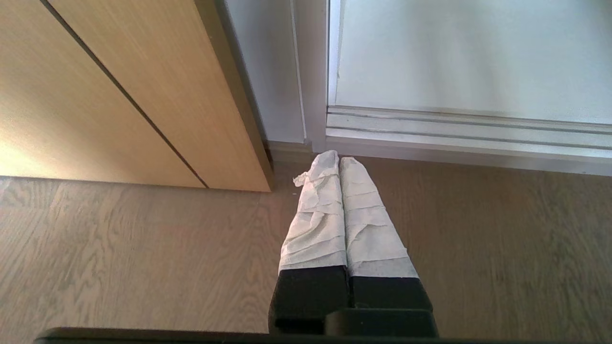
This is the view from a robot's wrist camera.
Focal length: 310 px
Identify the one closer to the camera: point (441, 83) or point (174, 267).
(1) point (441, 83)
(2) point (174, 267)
2
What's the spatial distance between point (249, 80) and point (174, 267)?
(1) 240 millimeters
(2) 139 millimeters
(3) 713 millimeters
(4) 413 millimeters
4
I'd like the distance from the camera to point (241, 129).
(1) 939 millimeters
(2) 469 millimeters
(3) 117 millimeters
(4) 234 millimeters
2
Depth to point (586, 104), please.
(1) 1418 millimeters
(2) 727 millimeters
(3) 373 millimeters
2
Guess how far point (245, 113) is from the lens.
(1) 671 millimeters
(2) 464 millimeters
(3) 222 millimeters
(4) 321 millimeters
2
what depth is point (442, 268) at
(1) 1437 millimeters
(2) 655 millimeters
2
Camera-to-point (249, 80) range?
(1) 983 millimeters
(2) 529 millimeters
2
